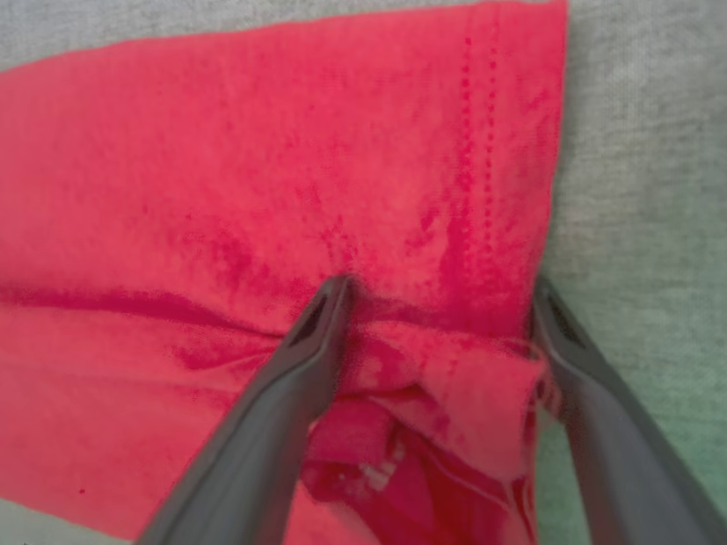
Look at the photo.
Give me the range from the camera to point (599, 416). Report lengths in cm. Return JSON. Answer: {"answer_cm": 6.5}
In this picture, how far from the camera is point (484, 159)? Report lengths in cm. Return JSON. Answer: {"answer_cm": 8.4}
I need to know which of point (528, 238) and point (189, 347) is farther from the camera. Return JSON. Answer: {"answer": "point (189, 347)"}
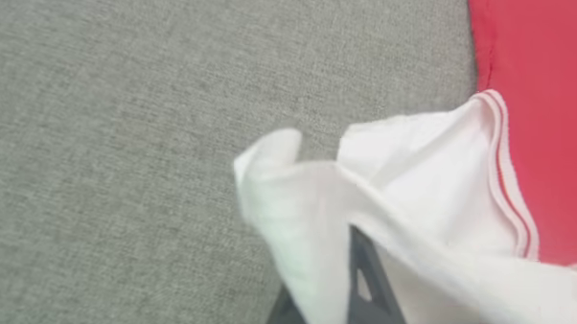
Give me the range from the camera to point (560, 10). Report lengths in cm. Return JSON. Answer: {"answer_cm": 28.8}
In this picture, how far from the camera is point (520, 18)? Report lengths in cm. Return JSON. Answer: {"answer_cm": 26.4}
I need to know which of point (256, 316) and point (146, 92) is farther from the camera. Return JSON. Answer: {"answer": "point (146, 92)"}
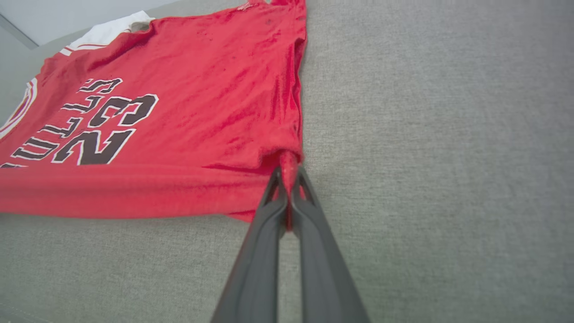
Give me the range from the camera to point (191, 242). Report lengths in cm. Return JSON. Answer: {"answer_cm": 15.3}
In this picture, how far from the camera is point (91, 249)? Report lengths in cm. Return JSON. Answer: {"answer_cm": 16.7}
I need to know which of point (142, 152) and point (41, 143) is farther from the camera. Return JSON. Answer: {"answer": "point (41, 143)"}
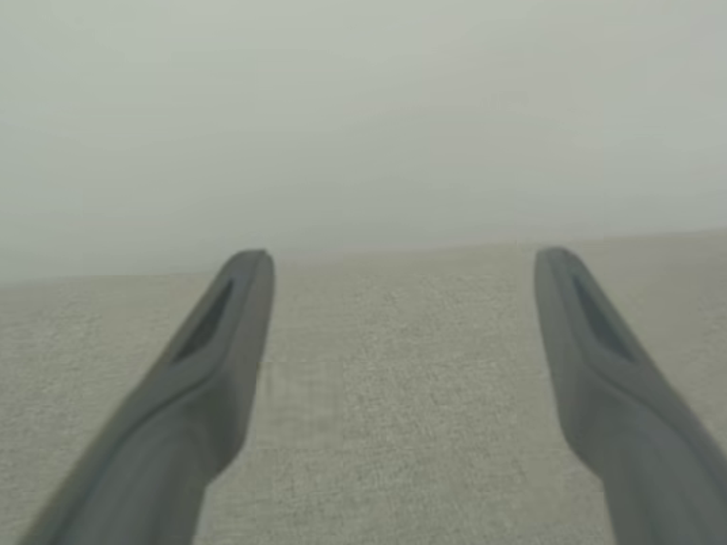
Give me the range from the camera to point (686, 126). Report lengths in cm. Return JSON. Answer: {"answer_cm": 64.4}
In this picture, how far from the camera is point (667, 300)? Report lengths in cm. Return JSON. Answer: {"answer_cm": 38.5}
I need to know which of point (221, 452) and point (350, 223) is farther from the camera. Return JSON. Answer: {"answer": "point (350, 223)"}
